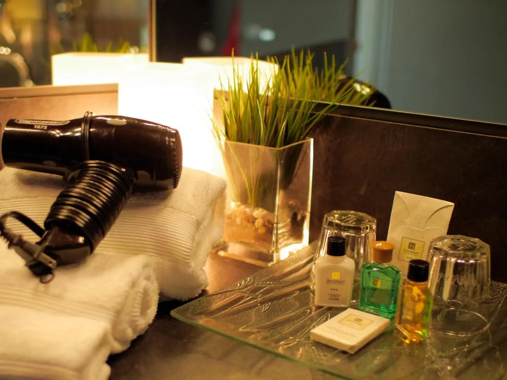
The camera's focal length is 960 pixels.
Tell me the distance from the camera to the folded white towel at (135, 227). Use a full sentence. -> The folded white towel at (135, 227) is at a depth of 96.5 centimeters.
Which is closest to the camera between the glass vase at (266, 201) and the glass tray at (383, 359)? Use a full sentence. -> Out of the glass vase at (266, 201) and the glass tray at (383, 359), closest to the camera is the glass tray.
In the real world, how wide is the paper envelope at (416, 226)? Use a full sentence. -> The paper envelope at (416, 226) is approximately 6.3 centimeters in width.
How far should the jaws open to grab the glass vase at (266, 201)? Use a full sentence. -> The width across the glass vase at (266, 201) works out to 9.7 centimeters.
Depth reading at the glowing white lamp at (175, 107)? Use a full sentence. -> Along the camera's viewing axis, the glowing white lamp at (175, 107) is 116.7 centimeters out.
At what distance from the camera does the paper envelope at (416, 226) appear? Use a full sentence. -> Along the camera's viewing axis, the paper envelope at (416, 226) is 104.9 centimeters out.
